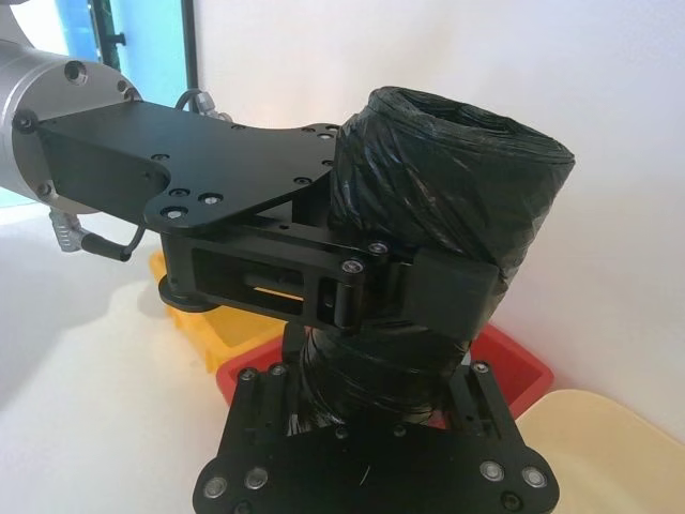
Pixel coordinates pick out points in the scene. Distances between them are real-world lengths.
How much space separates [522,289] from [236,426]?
13.11 inches

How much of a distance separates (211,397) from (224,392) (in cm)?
8.5

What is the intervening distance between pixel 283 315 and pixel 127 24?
1334 mm

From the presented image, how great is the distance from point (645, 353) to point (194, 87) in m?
0.884

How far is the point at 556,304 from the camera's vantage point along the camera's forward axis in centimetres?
36.9

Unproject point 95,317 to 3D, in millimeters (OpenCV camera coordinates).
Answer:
(-271, 66, 455)

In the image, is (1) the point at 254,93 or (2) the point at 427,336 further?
(1) the point at 254,93

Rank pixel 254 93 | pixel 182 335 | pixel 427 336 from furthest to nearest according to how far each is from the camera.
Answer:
pixel 254 93 → pixel 182 335 → pixel 427 336

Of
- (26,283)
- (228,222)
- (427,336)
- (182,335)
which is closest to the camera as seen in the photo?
(228,222)

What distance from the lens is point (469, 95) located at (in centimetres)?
37.8

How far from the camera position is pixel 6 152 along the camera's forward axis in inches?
5.22

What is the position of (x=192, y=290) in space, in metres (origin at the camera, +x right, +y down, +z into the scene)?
(-0.035, 0.008, 0.098)

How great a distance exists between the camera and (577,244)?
1.116 ft

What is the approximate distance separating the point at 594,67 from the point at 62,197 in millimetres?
330

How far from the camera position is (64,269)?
1.683 feet

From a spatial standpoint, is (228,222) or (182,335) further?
(182,335)

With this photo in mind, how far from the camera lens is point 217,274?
9.7 centimetres

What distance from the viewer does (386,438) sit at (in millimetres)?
114

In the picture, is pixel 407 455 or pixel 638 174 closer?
pixel 407 455

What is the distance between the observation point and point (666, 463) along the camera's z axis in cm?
31.6

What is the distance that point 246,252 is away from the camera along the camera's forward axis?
0.090 metres

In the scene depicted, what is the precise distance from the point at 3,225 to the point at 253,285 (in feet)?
2.133

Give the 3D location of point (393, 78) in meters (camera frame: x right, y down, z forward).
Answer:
(0.051, -0.188, 0.442)
